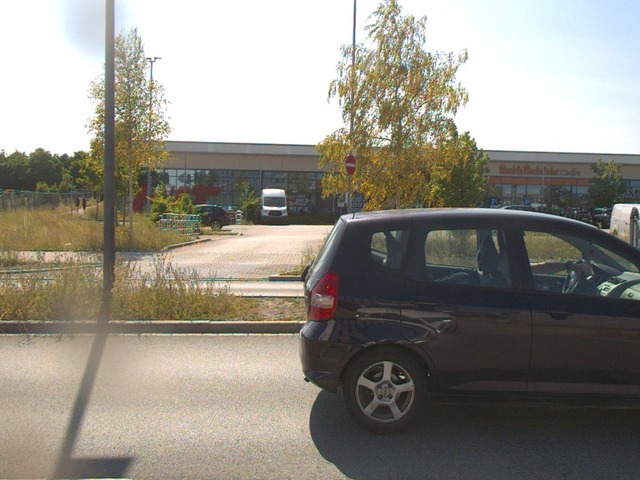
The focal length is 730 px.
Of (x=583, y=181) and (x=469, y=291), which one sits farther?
(x=583, y=181)

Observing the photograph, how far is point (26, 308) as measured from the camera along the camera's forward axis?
9020 mm

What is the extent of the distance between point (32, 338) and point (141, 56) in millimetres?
17584

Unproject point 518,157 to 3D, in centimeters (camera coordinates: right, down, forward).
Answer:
(1791, -708, 6536)

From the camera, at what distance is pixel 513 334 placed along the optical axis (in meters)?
5.00

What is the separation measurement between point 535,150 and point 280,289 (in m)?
63.8

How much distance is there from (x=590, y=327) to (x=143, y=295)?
6.13 metres

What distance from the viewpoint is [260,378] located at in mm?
5267

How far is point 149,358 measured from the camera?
7310mm

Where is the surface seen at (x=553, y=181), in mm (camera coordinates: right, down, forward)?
(22836, -5385, 70275)

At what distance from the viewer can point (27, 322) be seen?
866cm

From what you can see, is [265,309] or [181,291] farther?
[181,291]

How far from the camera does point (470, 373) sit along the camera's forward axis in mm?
4983

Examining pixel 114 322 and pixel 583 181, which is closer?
pixel 114 322

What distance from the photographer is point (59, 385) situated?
21.2 feet

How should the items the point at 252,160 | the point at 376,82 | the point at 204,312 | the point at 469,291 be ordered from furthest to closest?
the point at 252,160 > the point at 376,82 > the point at 204,312 > the point at 469,291

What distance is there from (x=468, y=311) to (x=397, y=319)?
1.64 ft

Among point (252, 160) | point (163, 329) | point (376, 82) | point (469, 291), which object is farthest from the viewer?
point (252, 160)

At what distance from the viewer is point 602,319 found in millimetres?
4950

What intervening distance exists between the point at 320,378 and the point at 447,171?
63.5 ft

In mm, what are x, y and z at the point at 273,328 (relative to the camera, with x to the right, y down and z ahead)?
(-316, 578, 5083)

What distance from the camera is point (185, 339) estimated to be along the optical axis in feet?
27.2

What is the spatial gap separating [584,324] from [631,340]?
1.06ft
